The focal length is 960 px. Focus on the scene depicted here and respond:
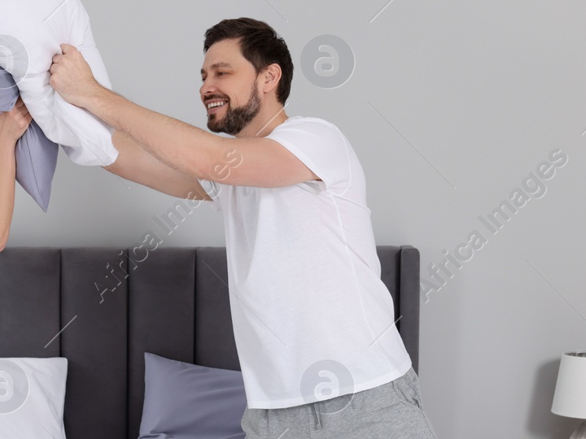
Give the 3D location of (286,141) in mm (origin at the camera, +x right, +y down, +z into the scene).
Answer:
(-16, -157, 1945)

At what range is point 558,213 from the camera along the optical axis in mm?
3277

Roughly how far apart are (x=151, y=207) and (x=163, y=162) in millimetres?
1045

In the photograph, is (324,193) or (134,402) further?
(134,402)

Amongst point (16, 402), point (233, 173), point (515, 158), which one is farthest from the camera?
point (515, 158)

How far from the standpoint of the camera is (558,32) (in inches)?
129

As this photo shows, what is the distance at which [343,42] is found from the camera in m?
3.16

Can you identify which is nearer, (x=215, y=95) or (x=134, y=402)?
(x=215, y=95)

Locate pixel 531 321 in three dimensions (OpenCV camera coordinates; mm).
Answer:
(767, 334, 3267)

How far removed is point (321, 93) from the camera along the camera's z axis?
3.14m

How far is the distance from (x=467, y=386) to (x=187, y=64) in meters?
1.39

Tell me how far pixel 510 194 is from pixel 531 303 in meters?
0.36

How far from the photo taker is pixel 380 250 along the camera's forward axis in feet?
10.1

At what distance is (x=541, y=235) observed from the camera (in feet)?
10.7

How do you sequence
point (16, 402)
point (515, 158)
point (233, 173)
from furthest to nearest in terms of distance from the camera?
point (515, 158) → point (16, 402) → point (233, 173)

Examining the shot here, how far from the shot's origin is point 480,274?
3248mm

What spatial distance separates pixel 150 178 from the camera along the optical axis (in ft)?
7.37

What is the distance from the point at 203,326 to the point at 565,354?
3.85 feet

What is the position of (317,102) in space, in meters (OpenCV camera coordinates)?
(0.08, -0.38, 3.14)

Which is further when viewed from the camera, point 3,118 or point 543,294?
point 543,294

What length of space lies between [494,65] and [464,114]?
19cm

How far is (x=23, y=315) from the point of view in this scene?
9.38ft

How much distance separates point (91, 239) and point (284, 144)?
130 cm
